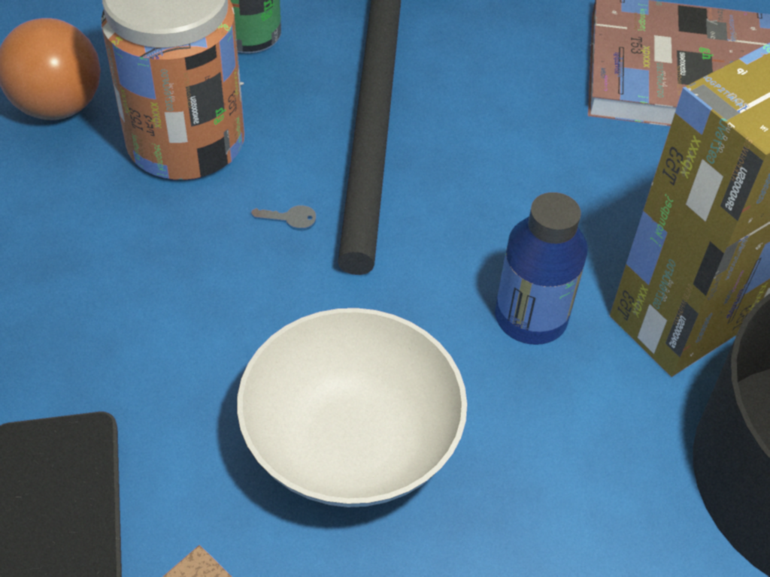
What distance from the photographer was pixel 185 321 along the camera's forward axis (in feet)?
2.458

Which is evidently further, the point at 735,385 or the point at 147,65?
the point at 147,65

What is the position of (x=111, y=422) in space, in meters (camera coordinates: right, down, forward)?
(-0.166, 0.082, 0.691)

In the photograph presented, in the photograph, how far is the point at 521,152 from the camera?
2.812 feet

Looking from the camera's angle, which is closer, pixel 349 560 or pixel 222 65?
pixel 349 560

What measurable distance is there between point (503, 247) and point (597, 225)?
7.3 centimetres

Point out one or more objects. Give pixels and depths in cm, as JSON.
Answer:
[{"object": "bottle", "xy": [541, 271], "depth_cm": 69.0}, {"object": "bowl", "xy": [352, 406], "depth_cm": 70.9}]

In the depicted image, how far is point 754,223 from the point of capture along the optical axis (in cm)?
63.2

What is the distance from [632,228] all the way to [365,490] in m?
0.288

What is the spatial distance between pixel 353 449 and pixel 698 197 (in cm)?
25.1

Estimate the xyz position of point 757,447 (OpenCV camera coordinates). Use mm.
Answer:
(196, 84, 599)

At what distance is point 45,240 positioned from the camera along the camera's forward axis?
78.8cm

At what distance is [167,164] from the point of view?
808mm

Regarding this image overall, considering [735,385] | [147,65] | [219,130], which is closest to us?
[735,385]

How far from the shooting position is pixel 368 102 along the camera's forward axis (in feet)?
2.784

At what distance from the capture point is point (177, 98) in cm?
75.8

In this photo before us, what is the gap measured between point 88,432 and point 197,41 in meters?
0.258

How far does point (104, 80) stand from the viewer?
0.890 metres
